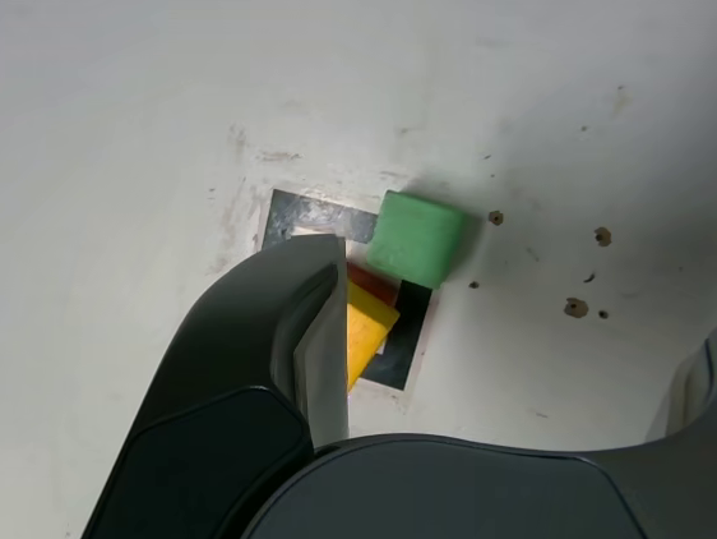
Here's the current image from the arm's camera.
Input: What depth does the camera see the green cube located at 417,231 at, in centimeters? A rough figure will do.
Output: The camera is 24 centimeters from the green cube located at 417,231.
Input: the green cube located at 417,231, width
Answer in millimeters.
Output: About 40 millimeters.
